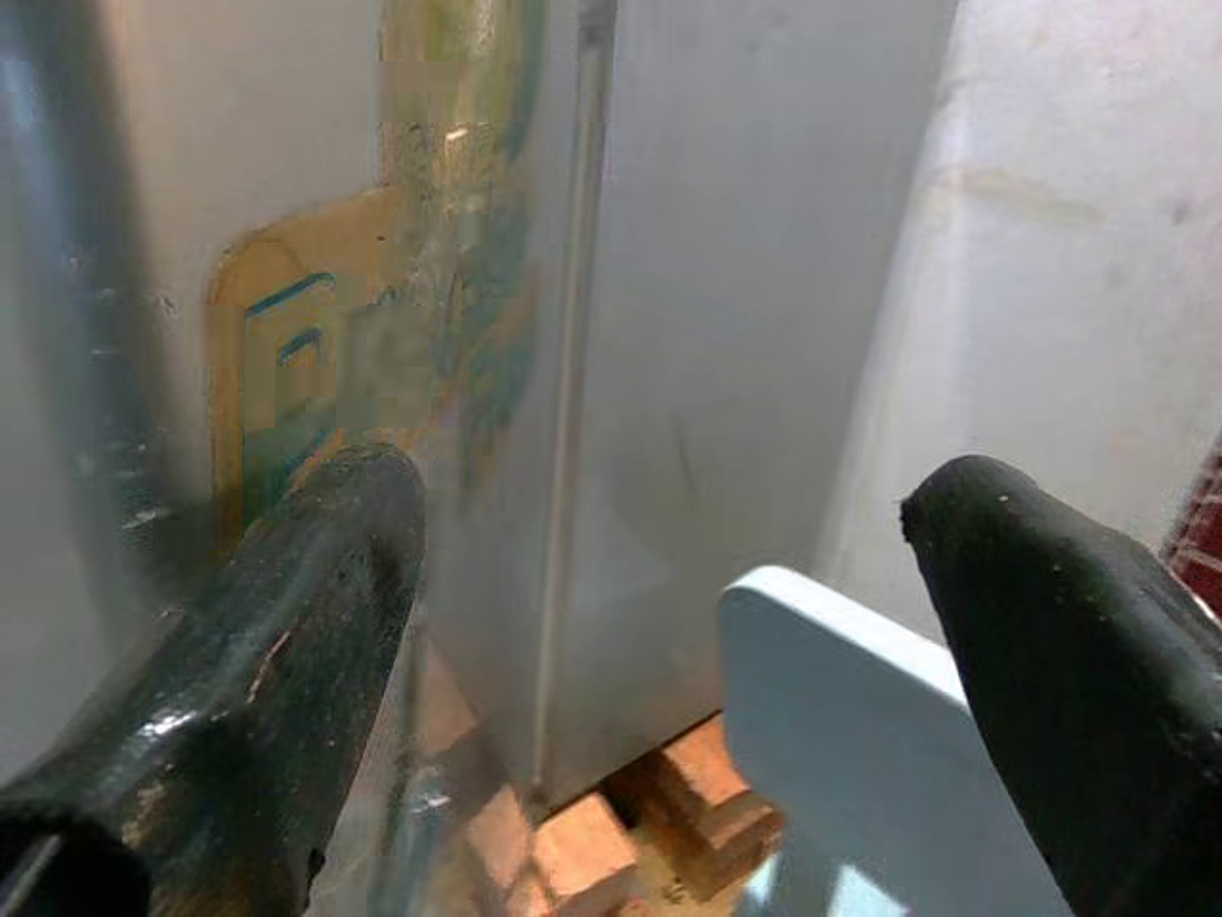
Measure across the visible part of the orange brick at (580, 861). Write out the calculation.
Physical size ≈ 9.0 cm
Endpoints: (544, 880), (626, 839)
Size in pixels = √((626 - 544)² + (880 - 839)²) = 92 px
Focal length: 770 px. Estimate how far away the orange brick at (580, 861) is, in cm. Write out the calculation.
Depth = focal length · physical size / size in pixels = 770 · 9.0 / 92 = 75.3 cm
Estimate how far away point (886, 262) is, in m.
0.74
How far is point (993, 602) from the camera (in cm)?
8.3
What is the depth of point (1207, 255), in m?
0.59
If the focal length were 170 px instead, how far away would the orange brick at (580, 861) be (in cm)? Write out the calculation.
Depth = focal length · physical size / size in pixels = 170 · 9.0 / 92 = 16.6 cm
